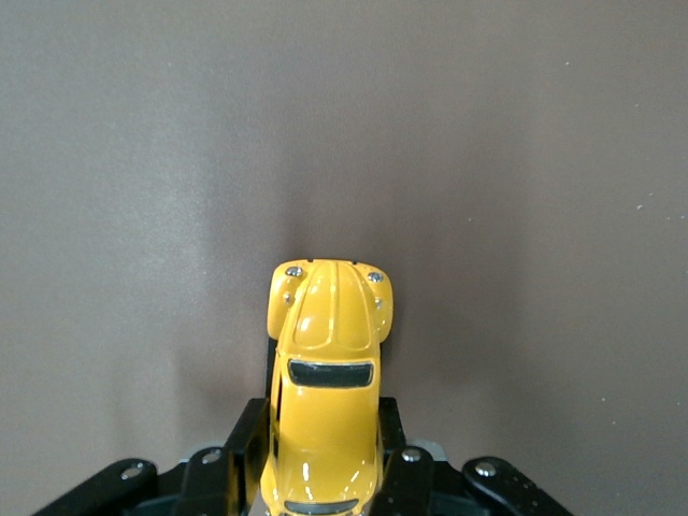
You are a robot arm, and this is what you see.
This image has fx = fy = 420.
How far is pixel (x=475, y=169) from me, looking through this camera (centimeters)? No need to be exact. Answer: 18 centimeters
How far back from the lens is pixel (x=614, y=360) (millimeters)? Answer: 196 millimeters
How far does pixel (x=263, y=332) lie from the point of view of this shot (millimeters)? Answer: 173 millimeters
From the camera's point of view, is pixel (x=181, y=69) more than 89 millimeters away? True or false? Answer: true
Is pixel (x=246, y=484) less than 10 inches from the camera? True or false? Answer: true
